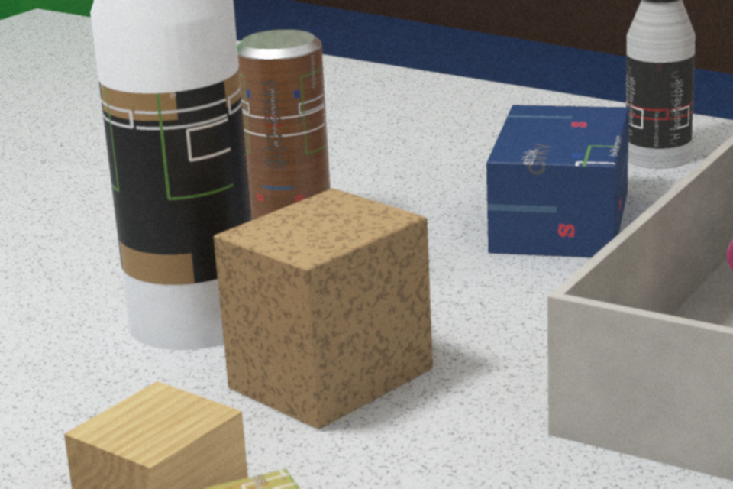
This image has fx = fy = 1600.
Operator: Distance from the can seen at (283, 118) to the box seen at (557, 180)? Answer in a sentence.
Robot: distance from the box seen at (557, 180) to the can seen at (283, 118) is roughly 17.0 centimetres
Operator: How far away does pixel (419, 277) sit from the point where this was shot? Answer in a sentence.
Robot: Measured from the camera, pixel (419, 277) is 82.8 centimetres away.
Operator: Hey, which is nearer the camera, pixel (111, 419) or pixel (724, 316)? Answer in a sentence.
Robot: Out of pixel (111, 419) and pixel (724, 316), closest to the camera is pixel (111, 419).
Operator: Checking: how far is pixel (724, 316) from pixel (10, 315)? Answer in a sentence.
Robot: The distance separating pixel (724, 316) and pixel (10, 315) is roughly 41.4 centimetres.
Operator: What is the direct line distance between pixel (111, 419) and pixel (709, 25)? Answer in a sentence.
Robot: Measured point to point, pixel (111, 419) and pixel (709, 25) are 304.1 centimetres apart.
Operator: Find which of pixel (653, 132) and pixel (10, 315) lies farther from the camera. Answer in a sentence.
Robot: In this photo, of pixel (653, 132) and pixel (10, 315), the more distant one is pixel (653, 132).
